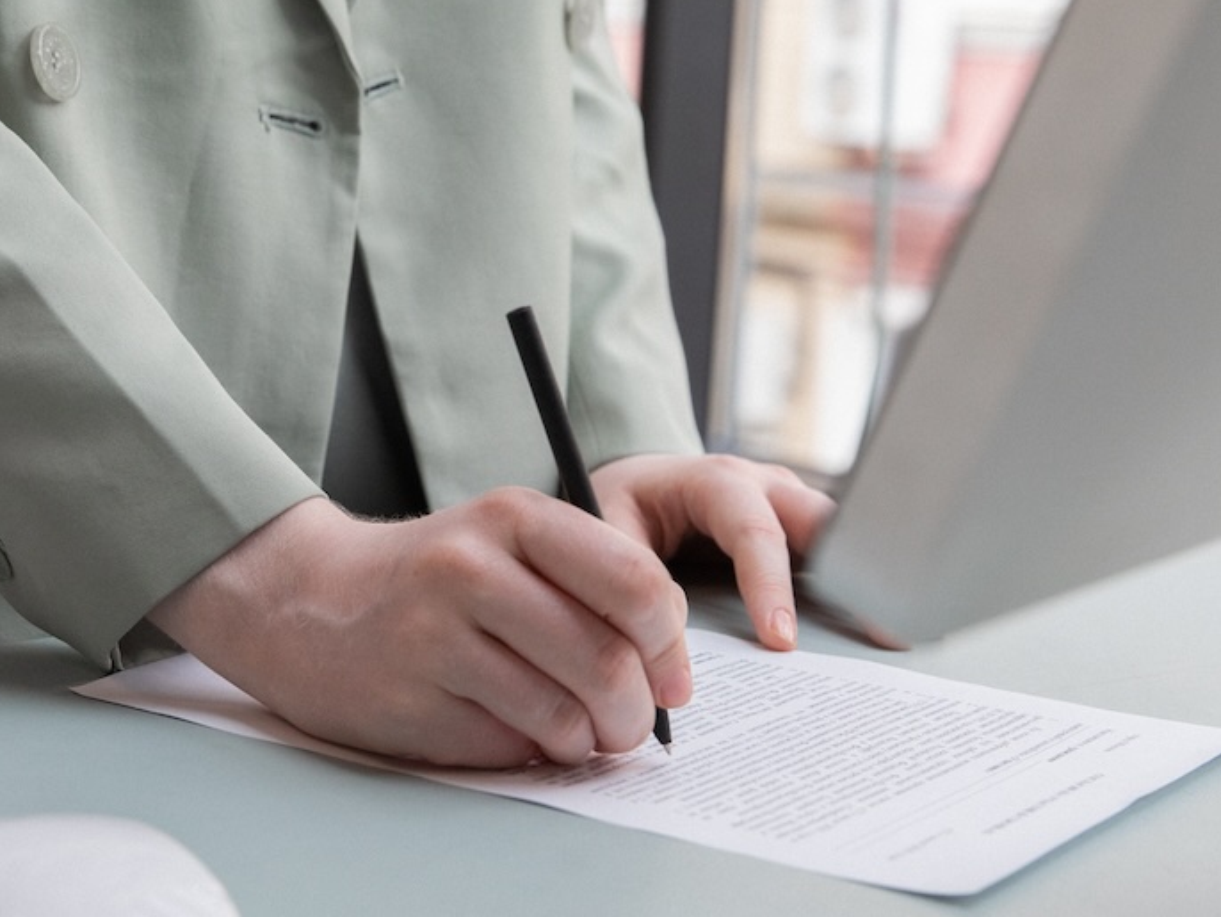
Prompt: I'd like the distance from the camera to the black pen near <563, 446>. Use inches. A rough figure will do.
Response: 33 inches.

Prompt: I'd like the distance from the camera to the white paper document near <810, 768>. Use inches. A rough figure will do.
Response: 31 inches.

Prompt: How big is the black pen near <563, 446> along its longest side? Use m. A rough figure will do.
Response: 0.14 meters.

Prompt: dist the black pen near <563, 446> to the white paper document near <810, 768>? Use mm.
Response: 121 millimeters.

